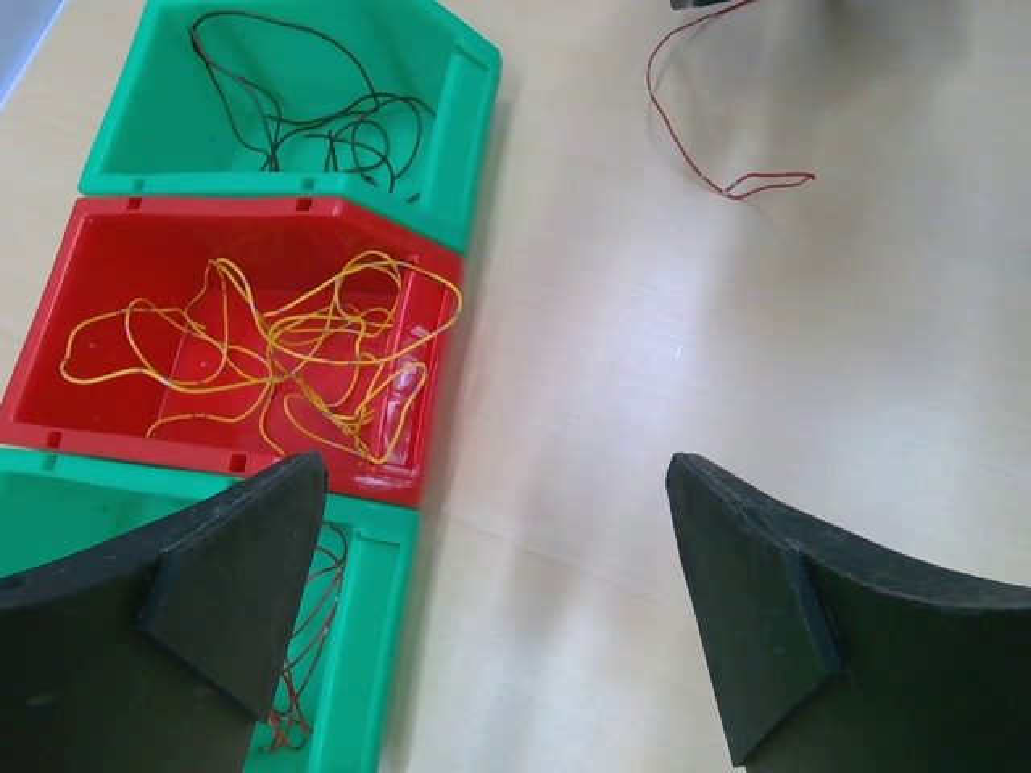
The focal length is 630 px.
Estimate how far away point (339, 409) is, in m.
0.319
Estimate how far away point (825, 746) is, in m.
0.076
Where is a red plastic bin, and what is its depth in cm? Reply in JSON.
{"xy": [126, 248], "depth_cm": 30.7}
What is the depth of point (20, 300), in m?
0.391
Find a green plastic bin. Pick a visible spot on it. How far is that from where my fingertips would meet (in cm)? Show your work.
Where the fingertips would meet: at (495, 464), depth: about 14.9 cm
Green plastic bin: at (166, 144), depth: about 32.9 cm
Ahead = object depth - fingertip depth = 32.9 - 14.9 = 18.0 cm
Right of the fingertips: about -18.1 cm
Down from the fingertips: about -14.9 cm
Distance = sqrt(ahead^2 + right^2 + down^2) = sqrt(18.0^2 + (-18.1)^2 + (-14.9)^2) = 29.6 cm
